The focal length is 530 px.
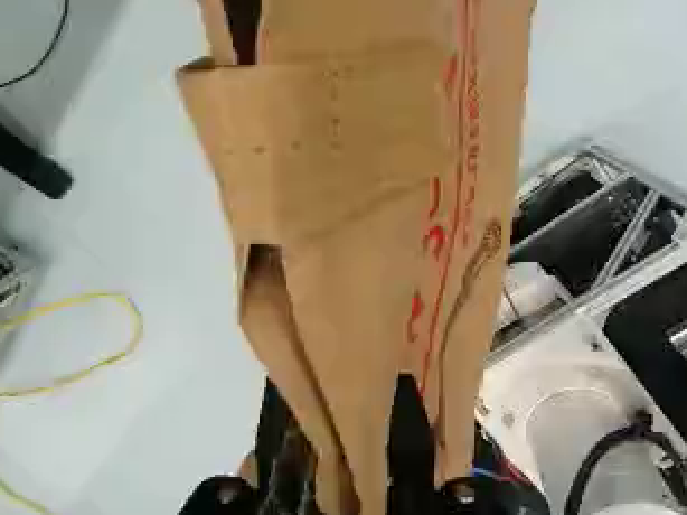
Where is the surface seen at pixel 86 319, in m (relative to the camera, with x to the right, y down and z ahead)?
(-0.654, 0.159, 1.355)

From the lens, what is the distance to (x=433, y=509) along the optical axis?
0.125 meters

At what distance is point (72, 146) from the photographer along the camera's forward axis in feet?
3.894

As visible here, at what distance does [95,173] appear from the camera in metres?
1.206

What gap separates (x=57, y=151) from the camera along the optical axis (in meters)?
1.193

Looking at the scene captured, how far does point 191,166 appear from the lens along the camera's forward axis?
1.178m

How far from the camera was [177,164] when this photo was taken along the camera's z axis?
1.179m

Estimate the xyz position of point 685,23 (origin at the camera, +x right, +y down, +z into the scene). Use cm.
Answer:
(62.2, -42.4, 97.4)

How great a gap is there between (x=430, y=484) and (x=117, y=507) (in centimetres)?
176.7

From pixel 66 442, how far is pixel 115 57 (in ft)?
3.541

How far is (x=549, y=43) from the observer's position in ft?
3.323

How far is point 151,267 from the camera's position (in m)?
1.281

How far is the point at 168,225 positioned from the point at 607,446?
1.001 meters

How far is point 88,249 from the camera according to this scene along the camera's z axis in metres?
1.278

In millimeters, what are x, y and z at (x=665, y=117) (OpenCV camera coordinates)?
(619, -267, 1031)

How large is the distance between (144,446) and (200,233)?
0.683 meters

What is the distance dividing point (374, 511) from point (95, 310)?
4.552 feet
